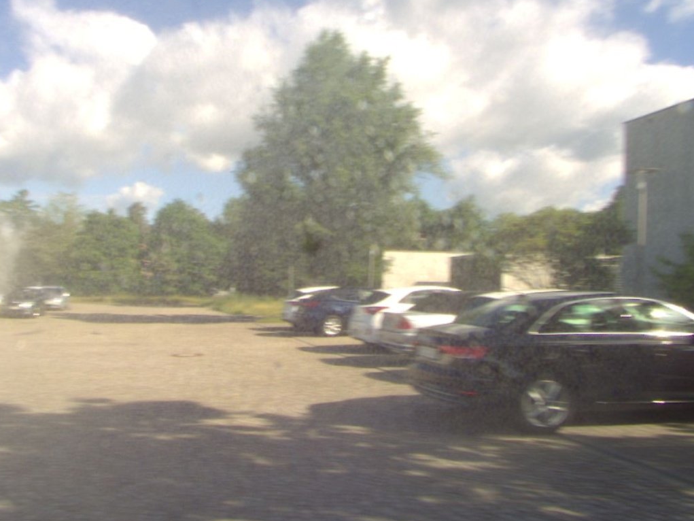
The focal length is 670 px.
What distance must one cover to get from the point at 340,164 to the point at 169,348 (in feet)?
41.9

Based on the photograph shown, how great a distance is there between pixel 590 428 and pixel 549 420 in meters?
0.60

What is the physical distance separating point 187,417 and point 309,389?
2.53 metres

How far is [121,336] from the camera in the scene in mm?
19696

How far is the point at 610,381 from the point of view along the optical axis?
7298mm

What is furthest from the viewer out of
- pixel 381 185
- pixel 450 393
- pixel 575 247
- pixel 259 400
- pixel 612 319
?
pixel 381 185

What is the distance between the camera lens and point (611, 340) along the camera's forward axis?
7449mm

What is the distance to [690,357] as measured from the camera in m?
7.63

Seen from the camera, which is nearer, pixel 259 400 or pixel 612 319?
pixel 612 319

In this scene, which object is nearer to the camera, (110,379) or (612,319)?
(612,319)

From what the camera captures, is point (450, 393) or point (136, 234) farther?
point (136, 234)

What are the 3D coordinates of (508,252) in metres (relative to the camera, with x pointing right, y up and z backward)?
(5.14, 0.21, -22.69)

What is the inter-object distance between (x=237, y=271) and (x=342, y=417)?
5460cm

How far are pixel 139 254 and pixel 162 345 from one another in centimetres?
6285

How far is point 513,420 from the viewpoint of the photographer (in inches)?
317

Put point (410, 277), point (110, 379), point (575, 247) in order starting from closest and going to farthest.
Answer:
point (110, 379)
point (575, 247)
point (410, 277)

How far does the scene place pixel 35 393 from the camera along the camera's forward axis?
9584mm

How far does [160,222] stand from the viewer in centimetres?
7418

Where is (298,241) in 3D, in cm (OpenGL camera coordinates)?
(-192, 69, -2587)

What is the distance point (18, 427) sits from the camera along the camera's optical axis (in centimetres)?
734

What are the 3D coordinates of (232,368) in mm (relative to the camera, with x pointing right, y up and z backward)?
(-2220, -2001, -12563)

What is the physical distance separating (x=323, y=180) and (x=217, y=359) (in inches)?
590

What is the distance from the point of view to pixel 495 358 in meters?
7.02
